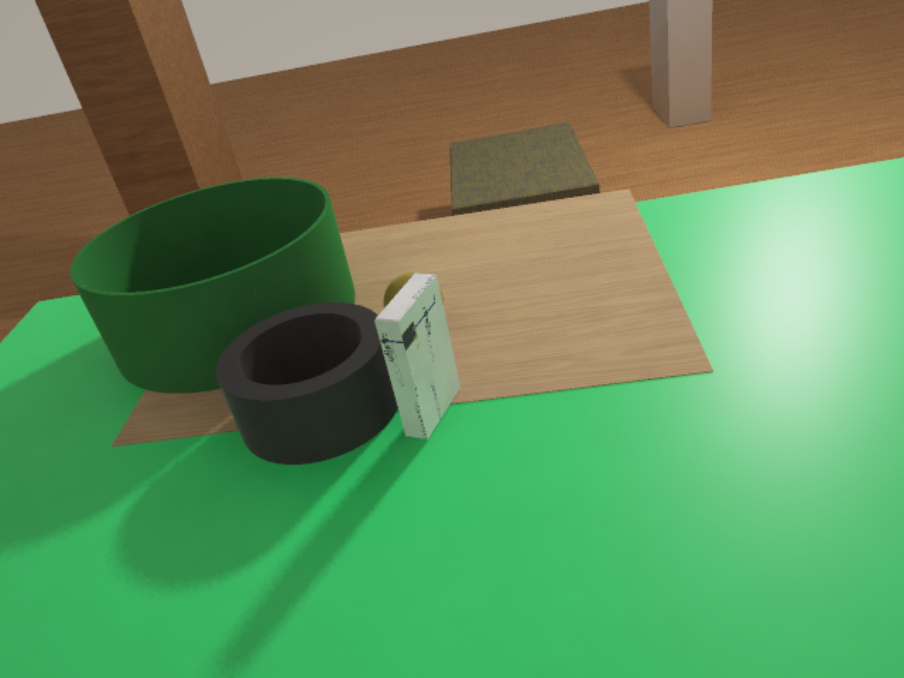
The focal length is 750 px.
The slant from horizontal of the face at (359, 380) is 89 degrees.
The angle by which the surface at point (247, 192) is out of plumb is 0 degrees.
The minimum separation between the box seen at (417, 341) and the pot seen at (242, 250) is 11.3 centimeters.
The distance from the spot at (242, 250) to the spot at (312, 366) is 21.1 centimeters.
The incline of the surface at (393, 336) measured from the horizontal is 90 degrees.
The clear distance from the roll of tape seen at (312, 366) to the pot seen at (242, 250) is 1.3 centimeters.
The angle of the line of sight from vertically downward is 58 degrees.
